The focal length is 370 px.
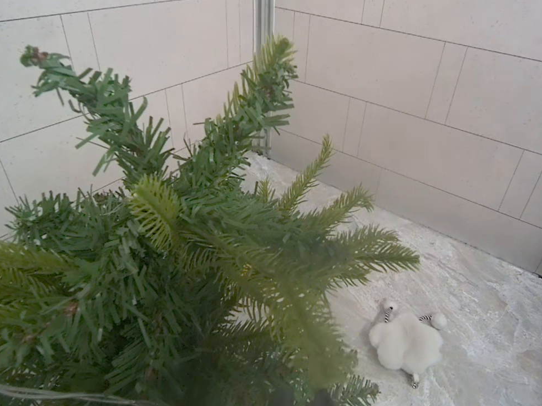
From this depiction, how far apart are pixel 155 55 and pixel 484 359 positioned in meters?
0.65

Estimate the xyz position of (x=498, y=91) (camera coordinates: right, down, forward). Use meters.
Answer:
(0.381, -0.174, 0.582)

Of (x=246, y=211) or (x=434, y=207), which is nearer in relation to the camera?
(x=246, y=211)

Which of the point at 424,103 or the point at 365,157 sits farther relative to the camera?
the point at 365,157

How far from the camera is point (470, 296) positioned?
1.858ft

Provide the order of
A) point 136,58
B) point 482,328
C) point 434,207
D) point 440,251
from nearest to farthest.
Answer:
point 482,328 → point 136,58 → point 440,251 → point 434,207

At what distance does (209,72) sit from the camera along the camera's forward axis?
0.71 meters

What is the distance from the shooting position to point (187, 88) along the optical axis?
0.69m

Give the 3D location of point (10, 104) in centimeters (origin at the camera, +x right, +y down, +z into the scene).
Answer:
(-32.8, -11.9, 50.0)

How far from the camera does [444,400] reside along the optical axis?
44.2cm

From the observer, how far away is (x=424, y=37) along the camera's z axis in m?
0.62

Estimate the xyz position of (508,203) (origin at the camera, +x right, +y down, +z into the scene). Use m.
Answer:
(0.439, 0.002, 0.648)

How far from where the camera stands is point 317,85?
79.5 cm

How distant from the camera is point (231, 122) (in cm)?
17.2

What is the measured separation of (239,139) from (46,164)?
49.9 cm

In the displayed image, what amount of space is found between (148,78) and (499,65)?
57.4 cm

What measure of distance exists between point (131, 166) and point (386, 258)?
129 mm

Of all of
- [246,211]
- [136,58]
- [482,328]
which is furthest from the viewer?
[136,58]

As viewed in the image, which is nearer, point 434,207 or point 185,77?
point 185,77

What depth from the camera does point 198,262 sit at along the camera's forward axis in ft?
0.62

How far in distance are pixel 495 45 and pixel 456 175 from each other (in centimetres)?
22.9

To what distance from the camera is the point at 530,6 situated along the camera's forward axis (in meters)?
0.51

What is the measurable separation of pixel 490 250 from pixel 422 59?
0.38 metres
